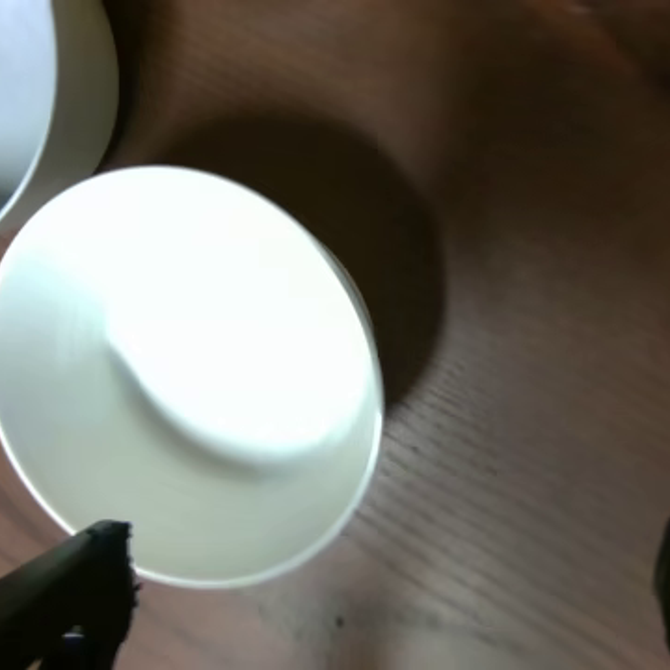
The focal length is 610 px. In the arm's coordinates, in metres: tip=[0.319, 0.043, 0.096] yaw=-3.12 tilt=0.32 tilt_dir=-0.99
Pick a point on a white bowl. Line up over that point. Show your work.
White bowl: at (235, 518)
Where the gripper would land: (435, 380)
Gap right in the image ≈ -0.062 m
Gap up in the image ≈ -0.045 m
Image right, in the arm's axes = (cos(yaw), sin(yaw)) = (cos(-3.12), sin(-3.12)) = (-1.000, -0.022)
Image up, in the arm's axes = (-sin(yaw), cos(yaw)) = (0.022, -1.000)
Move = gap right · image right + gap up · image up = -0.062 · (-1.000, -0.022) + (-0.045) · (0.022, -1.000) = (0.061, 0.046) m
Target = tip + move = (0.319, 0.043) + (0.061, 0.046) = (0.380, 0.089) m
Length of the move = √(0.061² + 0.046²) = 0.076 m
Lined up already (within 0.02 m)? 0.076 ≥ 0.02, so no
